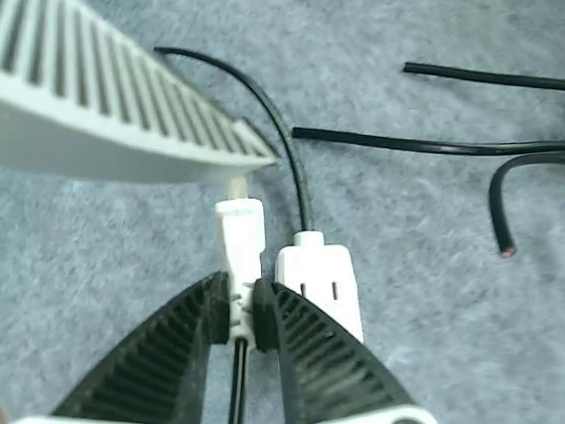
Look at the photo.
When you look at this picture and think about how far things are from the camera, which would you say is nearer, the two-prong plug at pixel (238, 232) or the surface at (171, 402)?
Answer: surface at (171, 402)
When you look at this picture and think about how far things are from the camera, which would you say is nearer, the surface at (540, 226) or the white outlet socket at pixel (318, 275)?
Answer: white outlet socket at pixel (318, 275)
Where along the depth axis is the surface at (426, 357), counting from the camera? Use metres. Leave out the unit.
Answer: 0.196
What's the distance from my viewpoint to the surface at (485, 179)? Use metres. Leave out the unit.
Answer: 0.232
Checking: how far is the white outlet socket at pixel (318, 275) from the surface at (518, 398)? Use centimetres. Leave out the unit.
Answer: 10.4
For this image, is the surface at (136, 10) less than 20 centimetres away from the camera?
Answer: no
